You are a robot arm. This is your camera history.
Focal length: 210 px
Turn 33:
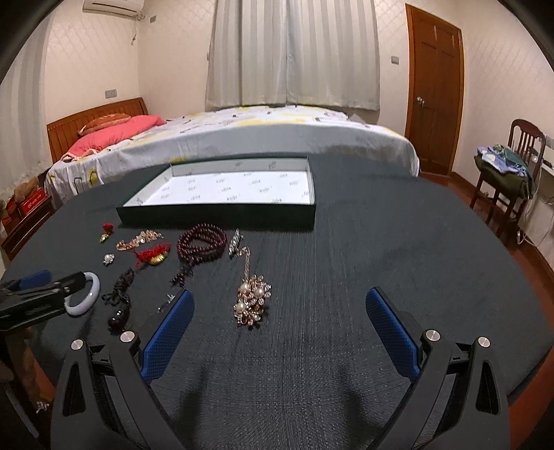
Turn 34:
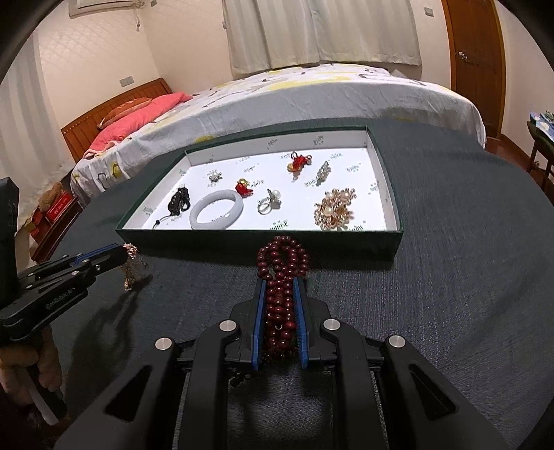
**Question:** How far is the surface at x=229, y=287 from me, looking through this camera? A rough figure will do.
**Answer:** 17 centimetres.

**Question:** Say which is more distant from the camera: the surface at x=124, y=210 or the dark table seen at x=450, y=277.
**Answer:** The surface at x=124, y=210.

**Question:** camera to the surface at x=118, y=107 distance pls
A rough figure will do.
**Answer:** 98 centimetres.

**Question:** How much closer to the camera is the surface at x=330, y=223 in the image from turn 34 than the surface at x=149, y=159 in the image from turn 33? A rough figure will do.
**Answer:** 49 centimetres.

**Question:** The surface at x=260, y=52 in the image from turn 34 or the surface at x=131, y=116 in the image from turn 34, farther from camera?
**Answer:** The surface at x=260, y=52 in the image from turn 34.

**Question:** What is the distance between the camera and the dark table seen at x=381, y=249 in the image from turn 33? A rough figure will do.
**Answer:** 24 centimetres.

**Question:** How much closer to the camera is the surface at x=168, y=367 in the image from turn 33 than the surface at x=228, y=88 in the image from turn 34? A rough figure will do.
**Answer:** 91 centimetres.

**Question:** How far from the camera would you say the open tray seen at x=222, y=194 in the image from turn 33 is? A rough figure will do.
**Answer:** 36 centimetres.

